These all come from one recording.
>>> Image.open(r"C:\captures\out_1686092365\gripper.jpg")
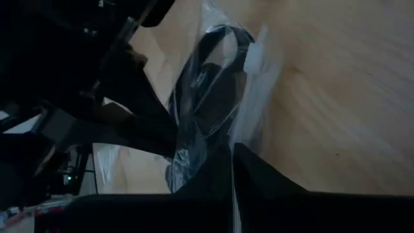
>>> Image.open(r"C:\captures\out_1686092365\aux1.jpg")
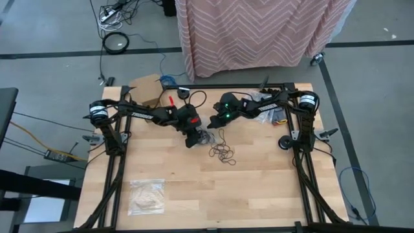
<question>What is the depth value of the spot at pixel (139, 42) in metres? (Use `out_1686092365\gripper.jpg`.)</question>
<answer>About 0.340 metres.</answer>
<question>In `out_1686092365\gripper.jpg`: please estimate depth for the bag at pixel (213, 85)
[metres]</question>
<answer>About 0.156 metres.</answer>
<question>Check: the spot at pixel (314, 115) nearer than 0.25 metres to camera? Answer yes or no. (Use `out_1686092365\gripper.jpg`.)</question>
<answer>Yes.</answer>
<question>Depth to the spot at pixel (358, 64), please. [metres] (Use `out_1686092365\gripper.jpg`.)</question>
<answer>About 0.099 metres.</answer>
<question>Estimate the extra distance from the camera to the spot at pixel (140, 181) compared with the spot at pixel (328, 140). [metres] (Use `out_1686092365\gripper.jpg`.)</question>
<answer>About 0.192 metres.</answer>
